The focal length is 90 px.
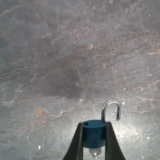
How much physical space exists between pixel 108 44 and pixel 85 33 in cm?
4.4

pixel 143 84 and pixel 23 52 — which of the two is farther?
pixel 23 52

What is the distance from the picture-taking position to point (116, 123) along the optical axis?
0.157 metres

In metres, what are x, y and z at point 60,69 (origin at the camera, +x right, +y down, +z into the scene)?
(-0.034, -0.018, 0.166)

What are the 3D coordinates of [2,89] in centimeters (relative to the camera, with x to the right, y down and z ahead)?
(-13.3, 1.5, 17.8)

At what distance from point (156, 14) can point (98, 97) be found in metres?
0.178

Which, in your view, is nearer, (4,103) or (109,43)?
(109,43)

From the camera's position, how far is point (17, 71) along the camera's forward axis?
17.4cm

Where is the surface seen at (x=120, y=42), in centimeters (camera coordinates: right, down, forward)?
(7.4, -6.4, 15.2)

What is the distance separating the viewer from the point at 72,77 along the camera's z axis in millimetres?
164

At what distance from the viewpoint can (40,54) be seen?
0.169 metres

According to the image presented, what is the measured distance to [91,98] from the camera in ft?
0.528

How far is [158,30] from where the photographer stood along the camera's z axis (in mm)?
143

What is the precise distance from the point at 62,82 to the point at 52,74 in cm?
2.3

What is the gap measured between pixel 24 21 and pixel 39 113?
6.04 inches

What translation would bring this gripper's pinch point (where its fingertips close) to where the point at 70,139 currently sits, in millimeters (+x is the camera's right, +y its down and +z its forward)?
(-29, 51, 73)

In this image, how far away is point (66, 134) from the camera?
16.8 cm

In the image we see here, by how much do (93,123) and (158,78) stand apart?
0.148 m

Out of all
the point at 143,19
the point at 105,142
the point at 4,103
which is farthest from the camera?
the point at 4,103

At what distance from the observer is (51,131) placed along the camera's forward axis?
0.561 ft

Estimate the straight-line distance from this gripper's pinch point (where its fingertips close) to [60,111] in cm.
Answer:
8.8

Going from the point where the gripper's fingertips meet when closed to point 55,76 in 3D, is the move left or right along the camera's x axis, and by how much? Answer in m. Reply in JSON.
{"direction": "left", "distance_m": 0.055}

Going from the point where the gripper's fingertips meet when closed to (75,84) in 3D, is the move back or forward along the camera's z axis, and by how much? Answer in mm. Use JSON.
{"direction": "forward", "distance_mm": 69}

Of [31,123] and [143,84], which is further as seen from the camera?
[31,123]

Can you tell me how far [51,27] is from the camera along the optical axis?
165mm

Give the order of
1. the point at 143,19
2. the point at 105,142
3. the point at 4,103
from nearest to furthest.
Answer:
the point at 105,142 → the point at 143,19 → the point at 4,103

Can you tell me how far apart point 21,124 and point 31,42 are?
5.39 inches
